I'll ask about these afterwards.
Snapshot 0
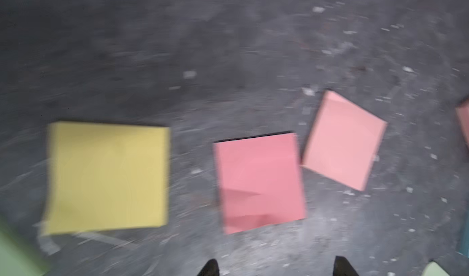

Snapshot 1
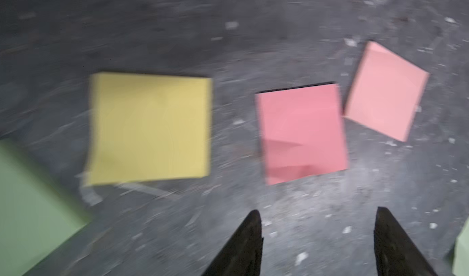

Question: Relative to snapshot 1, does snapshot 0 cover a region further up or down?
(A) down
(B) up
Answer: (B)

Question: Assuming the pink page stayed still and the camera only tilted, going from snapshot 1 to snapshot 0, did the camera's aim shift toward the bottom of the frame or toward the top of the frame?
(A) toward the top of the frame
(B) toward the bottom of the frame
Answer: (A)

